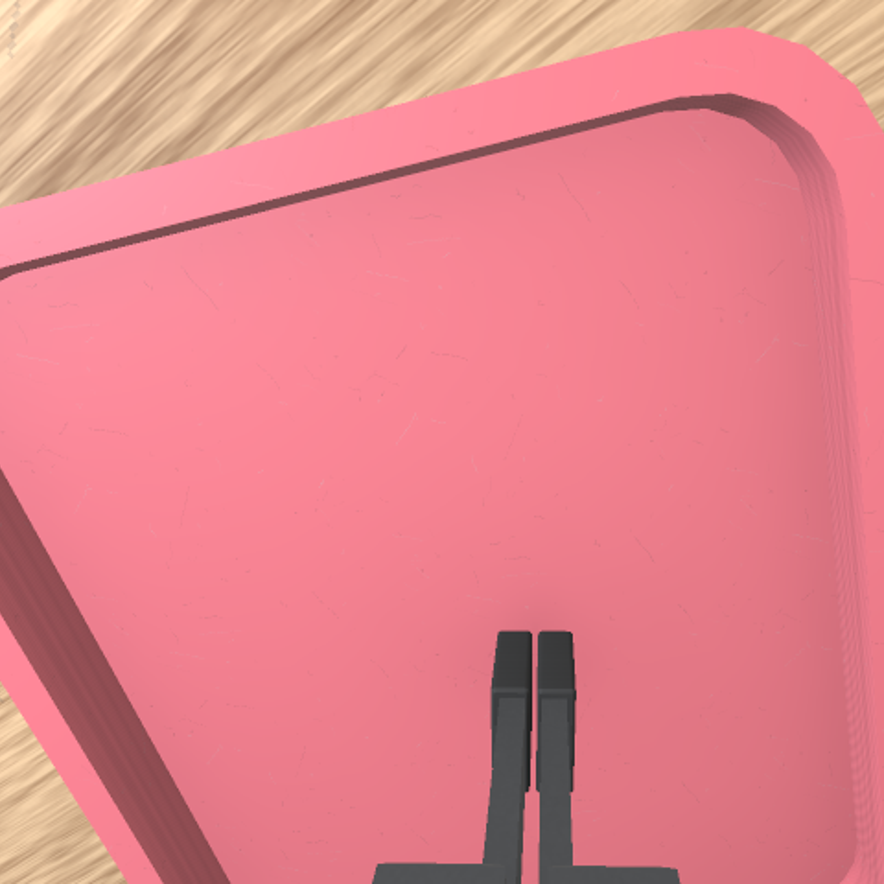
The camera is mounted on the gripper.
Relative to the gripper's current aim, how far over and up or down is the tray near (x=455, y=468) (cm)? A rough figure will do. 1 left / 4 up
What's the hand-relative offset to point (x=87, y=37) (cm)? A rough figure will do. 6 left / 10 up / 1 forward
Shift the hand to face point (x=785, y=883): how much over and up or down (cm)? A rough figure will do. 5 right / 6 down
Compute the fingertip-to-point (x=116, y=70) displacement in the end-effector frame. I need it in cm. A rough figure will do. 6 left / 10 up / 1 forward
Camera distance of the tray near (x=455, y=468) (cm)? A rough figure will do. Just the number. 11
